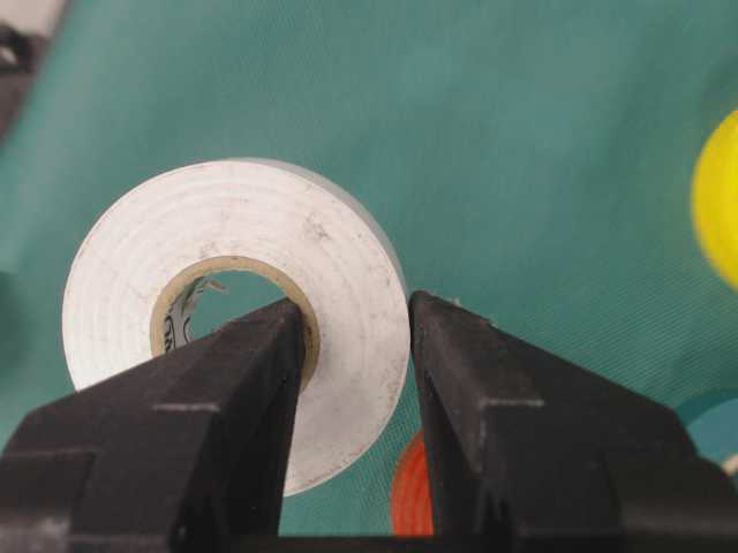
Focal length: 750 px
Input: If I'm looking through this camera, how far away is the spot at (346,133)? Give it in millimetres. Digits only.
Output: 230
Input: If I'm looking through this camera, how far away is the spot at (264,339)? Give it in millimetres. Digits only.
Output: 123
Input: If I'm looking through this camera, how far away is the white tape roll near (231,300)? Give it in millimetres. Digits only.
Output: 232
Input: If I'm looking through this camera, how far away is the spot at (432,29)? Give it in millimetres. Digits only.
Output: 229
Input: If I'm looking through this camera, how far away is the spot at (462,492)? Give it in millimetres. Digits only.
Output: 117
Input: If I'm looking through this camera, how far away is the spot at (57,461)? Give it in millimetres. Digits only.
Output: 79
